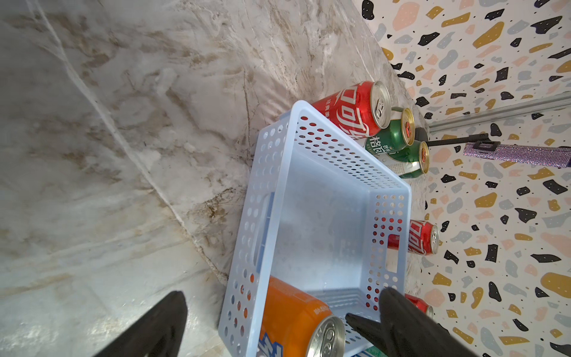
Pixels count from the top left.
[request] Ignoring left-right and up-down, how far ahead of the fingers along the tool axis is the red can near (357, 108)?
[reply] Close to 18.6 centimetres.
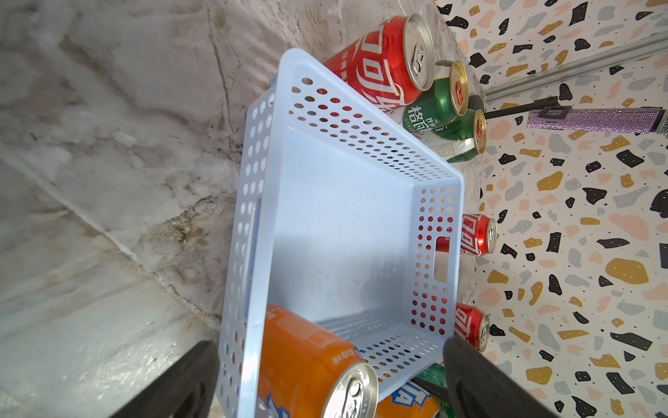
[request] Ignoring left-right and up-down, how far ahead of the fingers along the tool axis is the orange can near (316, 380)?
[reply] Close to 2.1 centimetres.
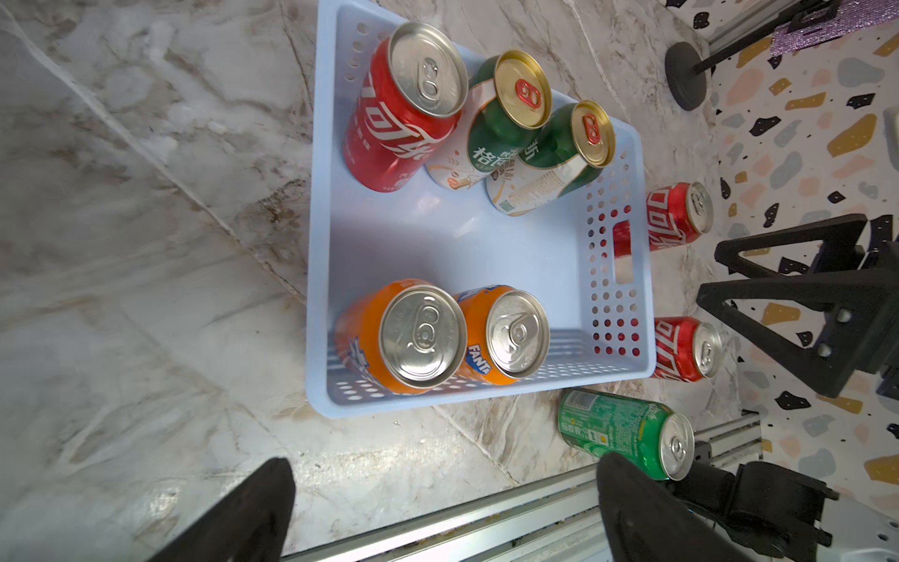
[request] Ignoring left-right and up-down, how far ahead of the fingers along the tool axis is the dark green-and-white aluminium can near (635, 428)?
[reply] Close to 14.3 centimetres.
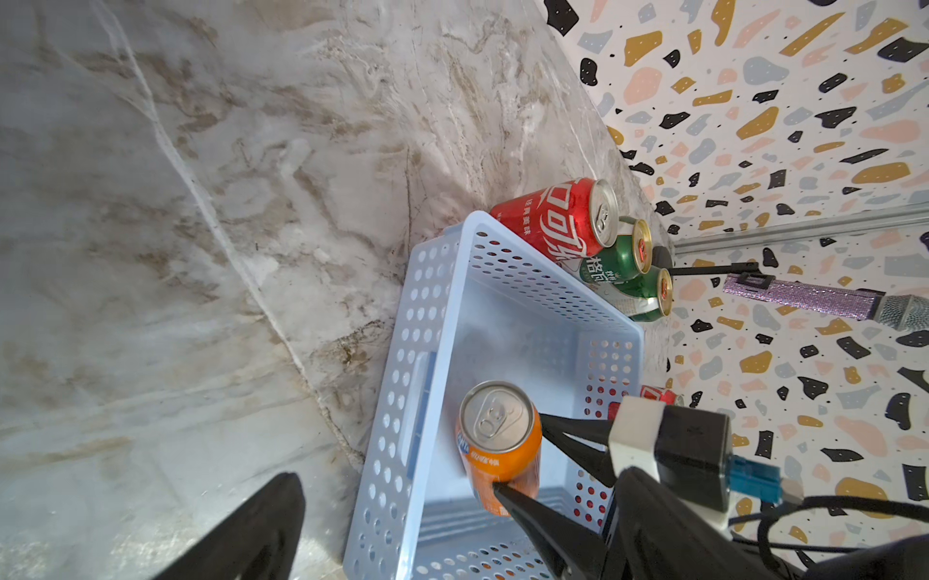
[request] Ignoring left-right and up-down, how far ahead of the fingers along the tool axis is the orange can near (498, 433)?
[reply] Close to 10.8 centimetres.
